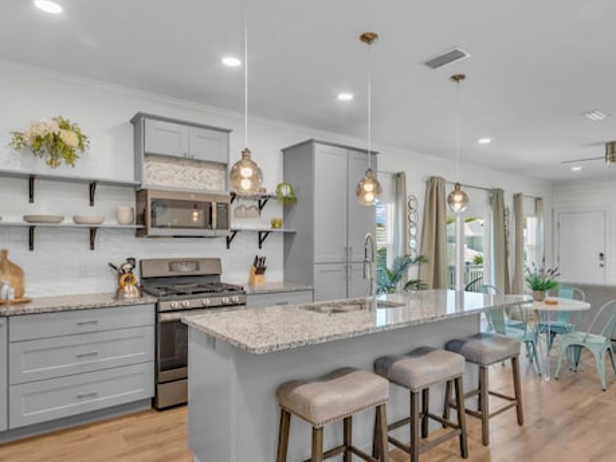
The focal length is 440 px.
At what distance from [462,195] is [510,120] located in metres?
1.69

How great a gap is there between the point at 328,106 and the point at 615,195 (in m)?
6.92

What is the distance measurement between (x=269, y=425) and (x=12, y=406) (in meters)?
1.94

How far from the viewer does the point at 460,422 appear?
2621mm

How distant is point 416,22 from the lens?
2741 millimetres

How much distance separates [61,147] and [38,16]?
3.22 ft

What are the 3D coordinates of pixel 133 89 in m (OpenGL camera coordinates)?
(-1.52, 1.24, -4.07)

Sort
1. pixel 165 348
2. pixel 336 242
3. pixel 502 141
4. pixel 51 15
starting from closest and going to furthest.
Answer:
pixel 51 15
pixel 165 348
pixel 336 242
pixel 502 141

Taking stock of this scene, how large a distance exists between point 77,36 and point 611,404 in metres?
4.93

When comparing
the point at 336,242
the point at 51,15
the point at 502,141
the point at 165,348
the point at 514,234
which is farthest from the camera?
the point at 514,234

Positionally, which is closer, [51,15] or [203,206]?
[51,15]

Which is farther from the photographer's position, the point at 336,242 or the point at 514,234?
the point at 514,234

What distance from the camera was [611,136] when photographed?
5276 mm

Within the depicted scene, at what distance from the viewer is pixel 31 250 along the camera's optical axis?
3.68m

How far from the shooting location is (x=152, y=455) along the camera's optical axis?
2838 millimetres

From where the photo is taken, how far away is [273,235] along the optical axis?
494cm

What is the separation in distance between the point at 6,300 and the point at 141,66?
6.56ft

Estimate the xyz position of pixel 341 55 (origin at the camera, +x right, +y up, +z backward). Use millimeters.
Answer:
(253, 1277, -3264)

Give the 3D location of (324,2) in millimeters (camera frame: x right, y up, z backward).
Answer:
(99, 1307, -2577)

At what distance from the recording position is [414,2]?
8.29ft

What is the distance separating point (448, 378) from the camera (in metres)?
2.52

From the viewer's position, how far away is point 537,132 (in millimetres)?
5195
